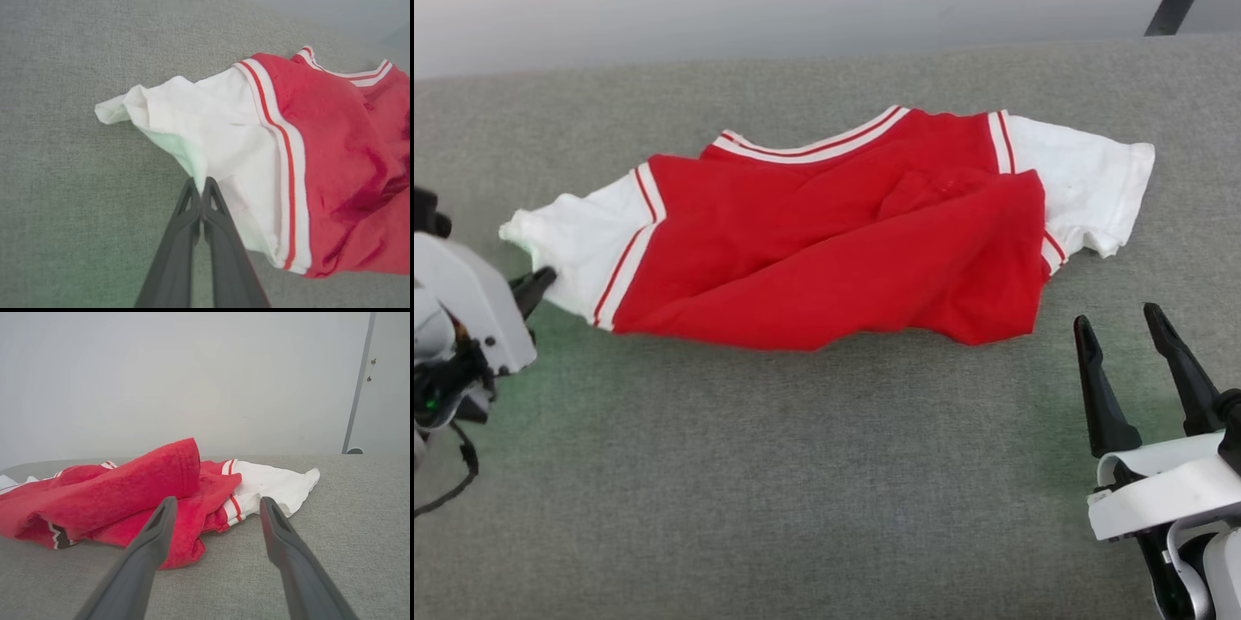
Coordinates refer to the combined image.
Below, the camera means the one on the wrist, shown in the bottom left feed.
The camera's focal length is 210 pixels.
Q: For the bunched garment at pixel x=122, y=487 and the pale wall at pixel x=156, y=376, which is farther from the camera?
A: The pale wall
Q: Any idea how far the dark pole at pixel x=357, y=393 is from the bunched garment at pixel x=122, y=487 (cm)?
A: 53.2 centimeters
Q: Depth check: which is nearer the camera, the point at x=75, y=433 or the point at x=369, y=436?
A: The point at x=369, y=436
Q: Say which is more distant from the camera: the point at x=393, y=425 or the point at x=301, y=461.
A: The point at x=393, y=425
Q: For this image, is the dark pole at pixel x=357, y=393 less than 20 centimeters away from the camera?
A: No
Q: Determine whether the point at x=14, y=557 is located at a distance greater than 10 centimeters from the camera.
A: Yes
